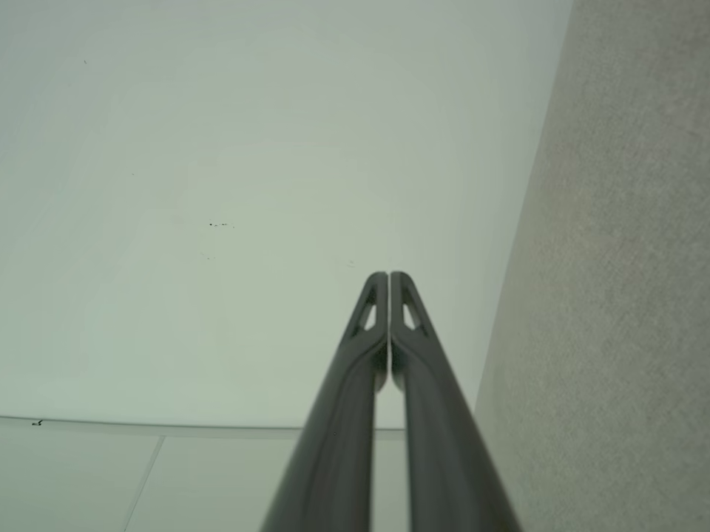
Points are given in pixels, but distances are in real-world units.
The distance separating the spot at (605, 373) and the spot at (612, 176) is roughly 0.13 m.
A straight line from the spot at (389, 159) to the spot at (171, 182) would be 0.40 m long.
The vector from the spot at (339, 249) to the spot at (526, 234) has a length of 0.40 m.
From the lens, the spot at (605, 373) is about 0.22 m away.
Relative to the camera, the spot at (612, 176) sits at a depth of 0.21 m.
Of the spot at (339, 249) and the spot at (389, 159), the one farther from the camera is the spot at (339, 249).
Of the spot at (441, 221) and the spot at (526, 234), the camera is farther from the spot at (441, 221).
